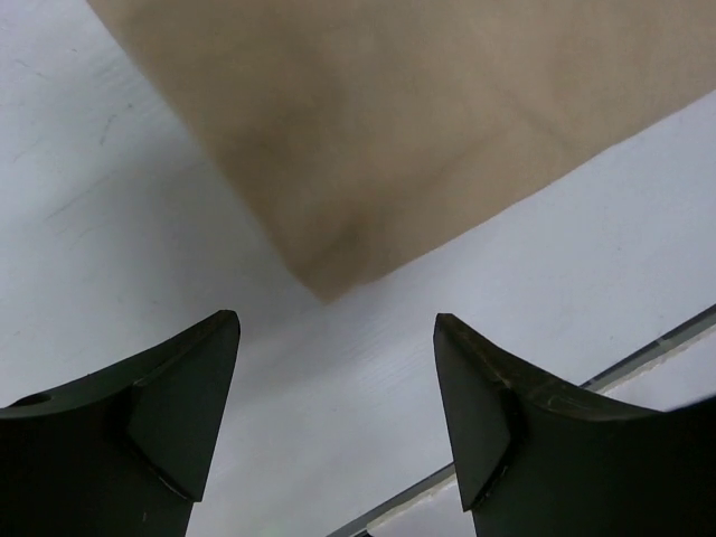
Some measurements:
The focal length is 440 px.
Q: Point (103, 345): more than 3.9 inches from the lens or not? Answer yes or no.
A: Yes
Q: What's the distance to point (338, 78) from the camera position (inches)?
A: 5.5 inches
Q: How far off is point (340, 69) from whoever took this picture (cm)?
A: 13.8 centimetres
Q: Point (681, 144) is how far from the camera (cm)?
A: 20.4 centimetres
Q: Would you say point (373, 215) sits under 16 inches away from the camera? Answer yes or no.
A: Yes
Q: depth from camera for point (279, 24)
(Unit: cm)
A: 12.4 centimetres
